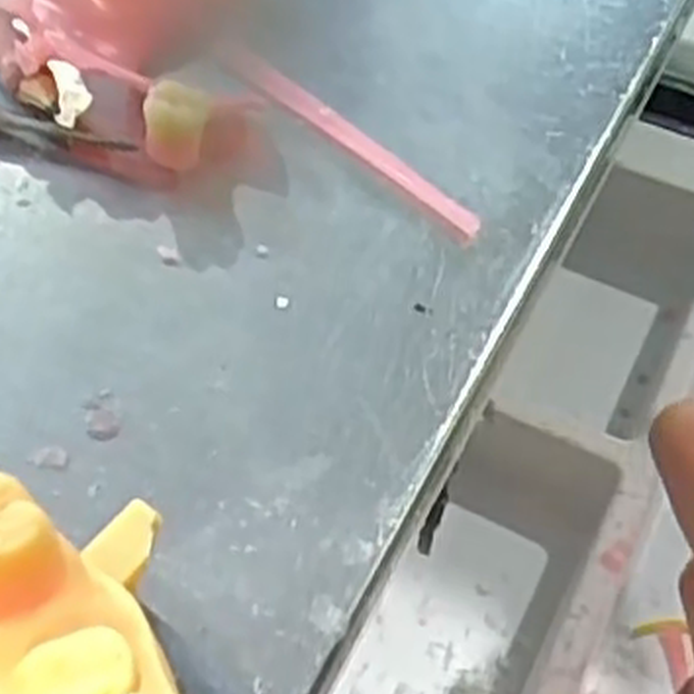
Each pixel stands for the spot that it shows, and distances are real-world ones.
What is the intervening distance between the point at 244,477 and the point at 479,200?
7.0 cm

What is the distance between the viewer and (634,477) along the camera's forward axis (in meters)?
0.332

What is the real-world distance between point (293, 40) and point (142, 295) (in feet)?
0.238

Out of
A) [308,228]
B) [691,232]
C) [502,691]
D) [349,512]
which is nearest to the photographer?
[349,512]

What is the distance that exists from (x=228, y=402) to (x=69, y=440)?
2.4cm

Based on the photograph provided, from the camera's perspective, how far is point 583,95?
21.6cm

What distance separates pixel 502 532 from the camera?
35.0 cm

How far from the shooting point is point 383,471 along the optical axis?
0.165 m

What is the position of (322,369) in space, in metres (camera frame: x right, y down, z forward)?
(-0.004, 0.004, 0.175)

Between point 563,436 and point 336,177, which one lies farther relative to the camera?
point 563,436

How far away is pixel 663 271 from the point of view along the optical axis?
40.7cm

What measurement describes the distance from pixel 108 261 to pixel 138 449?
37mm

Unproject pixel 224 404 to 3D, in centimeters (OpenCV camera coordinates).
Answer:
(-1.9, 0.9, 16.9)

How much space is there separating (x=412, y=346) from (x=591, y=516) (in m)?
0.183

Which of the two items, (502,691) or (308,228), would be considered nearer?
(308,228)

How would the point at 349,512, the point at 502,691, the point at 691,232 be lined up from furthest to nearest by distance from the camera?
the point at 691,232, the point at 502,691, the point at 349,512

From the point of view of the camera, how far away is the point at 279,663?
0.147 meters

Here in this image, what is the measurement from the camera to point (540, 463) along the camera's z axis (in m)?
0.347

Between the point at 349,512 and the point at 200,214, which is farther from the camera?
the point at 200,214

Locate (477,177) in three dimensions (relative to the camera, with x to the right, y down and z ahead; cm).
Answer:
(2.4, -3.1, 20.0)

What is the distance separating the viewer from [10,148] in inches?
7.88

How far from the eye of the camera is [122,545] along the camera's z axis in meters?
0.110

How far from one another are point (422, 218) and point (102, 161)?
0.059 meters
